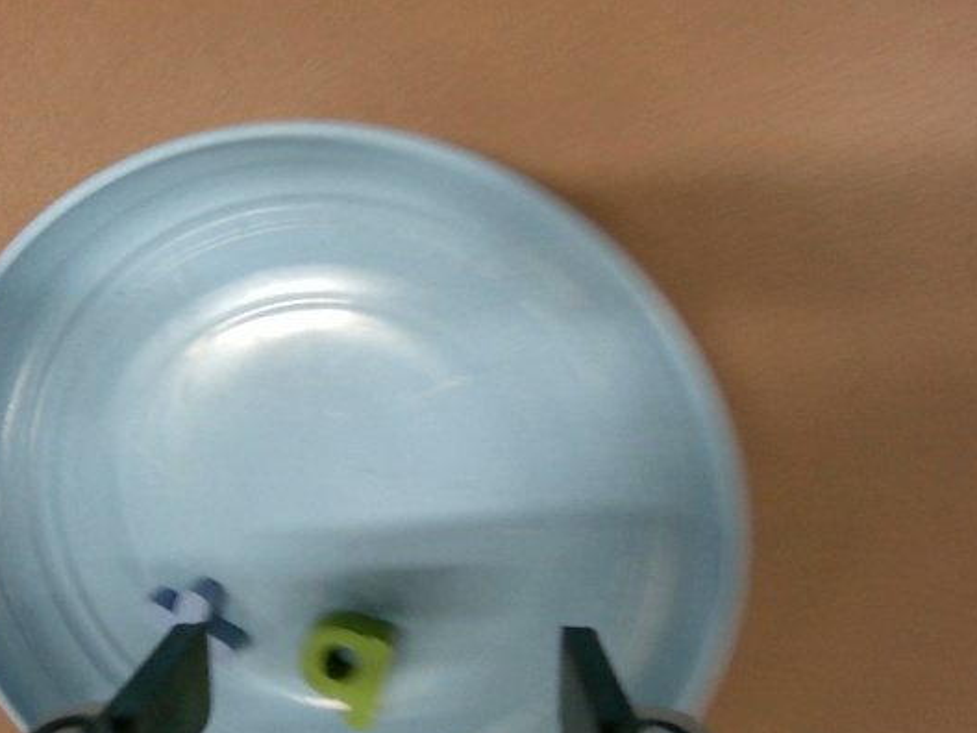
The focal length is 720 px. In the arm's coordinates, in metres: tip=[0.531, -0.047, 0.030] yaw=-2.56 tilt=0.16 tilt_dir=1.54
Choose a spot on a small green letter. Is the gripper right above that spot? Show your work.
Small green letter: pixel (350, 646)
Spot straight below the gripper: (401, 604)
Gap right in the image ≈ -0.014 m
Gap up in the image ≈ -0.009 m
Image right, in the arm's axes = (cos(yaw), sin(yaw)) = (cos(-2.56), sin(-2.56)) = (-0.836, -0.549)
Image up, in the arm's axes = (-sin(yaw), cos(yaw)) = (0.549, -0.836)
Move = gap right * image right + gap up * image up = -0.014 * (-0.836, -0.549) + (-0.009) * (0.549, -0.836) = (0.007, 0.015) m
Goal = tip + move = (0.531, -0.047) + (0.007, 0.015) = (0.538, -0.032) m
Distance to move = sqrt(0.007^2 + 0.015^2) = 0.017 m
Lined up (within 0.02 m)? 0.017 < 0.02, so yes
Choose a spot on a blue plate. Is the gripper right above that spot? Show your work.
Blue plate: pixel (324, 369)
Spot straight below the gripper: (401, 604)
Gap right in the image ≈ -0.019 m
Gap up in the image ≈ 0.066 m
Image right, in the arm's axes = (cos(yaw), sin(yaw)) = (cos(-2.56), sin(-2.56)) = (-0.836, -0.549)
Image up, in the arm's axes = (-sin(yaw), cos(yaw)) = (0.549, -0.836)
Move = gap right * image right + gap up * image up = -0.019 * (-0.836, -0.549) + 0.066 * (0.549, -0.836) = (0.052, -0.045) m
Goal = tip + move = (0.531, -0.047) + (0.052, -0.045) = (0.583, -0.092) m
Distance to move = sqrt(0.052^2 + (-0.045)^2) = 0.069 m
Lined up (within 0.02 m)? 0.069 >= 0.02, so no
